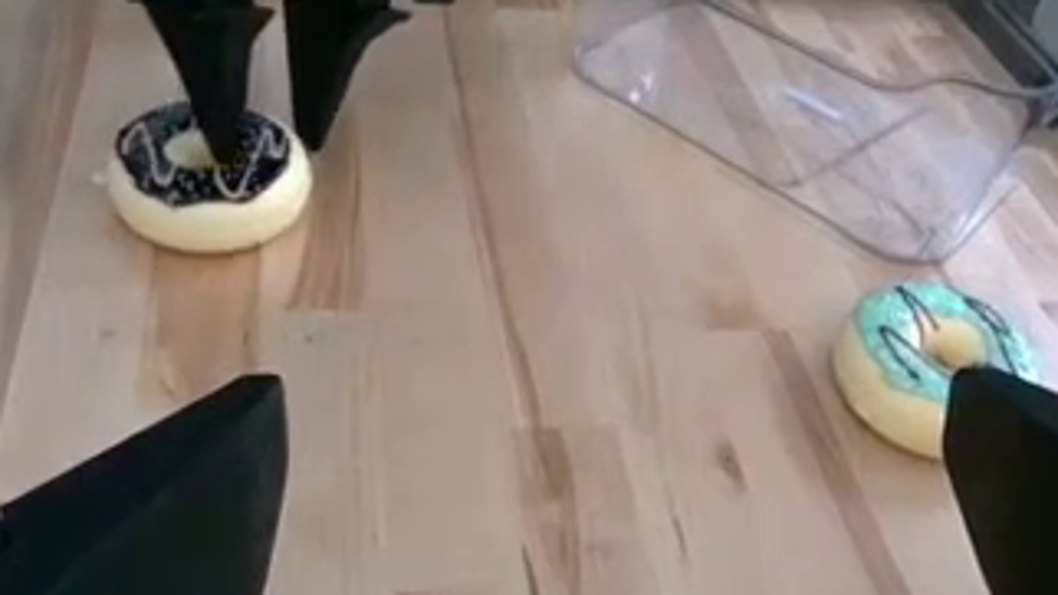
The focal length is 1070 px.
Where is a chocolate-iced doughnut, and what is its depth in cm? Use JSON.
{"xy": [202, 205], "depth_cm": 42.7}
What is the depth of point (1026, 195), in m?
0.567
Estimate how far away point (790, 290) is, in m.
0.482
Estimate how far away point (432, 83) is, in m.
0.564
